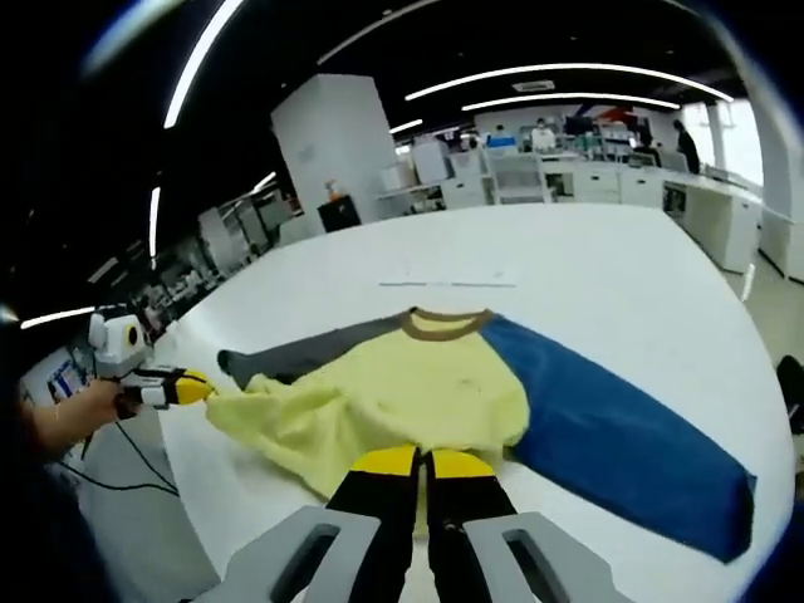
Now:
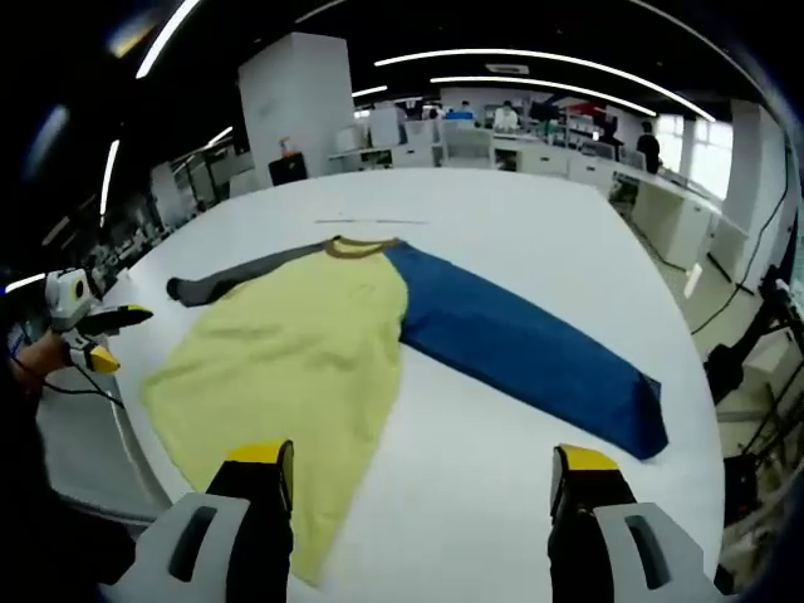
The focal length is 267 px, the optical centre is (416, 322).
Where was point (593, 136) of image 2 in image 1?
[630, 143]
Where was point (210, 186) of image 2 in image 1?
[261, 230]
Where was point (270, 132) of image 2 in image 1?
[314, 177]
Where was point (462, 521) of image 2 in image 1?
out of view
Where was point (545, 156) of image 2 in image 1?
[595, 175]
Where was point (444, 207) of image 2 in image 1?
[525, 261]
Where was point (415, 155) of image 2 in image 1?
[465, 188]
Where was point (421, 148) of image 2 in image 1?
[470, 181]
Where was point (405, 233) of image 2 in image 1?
[491, 301]
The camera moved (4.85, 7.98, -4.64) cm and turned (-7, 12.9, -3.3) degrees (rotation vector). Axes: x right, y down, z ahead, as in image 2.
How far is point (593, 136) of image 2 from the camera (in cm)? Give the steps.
Match in image 1: (630, 143)
Lens distortion: too large to triangulate
Estimated depth ≈ 286.0 cm
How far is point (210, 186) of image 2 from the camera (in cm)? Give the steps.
Match in image 1: (261, 230)
Lens distortion: too large to triangulate
Estimated depth ≈ 332.6 cm
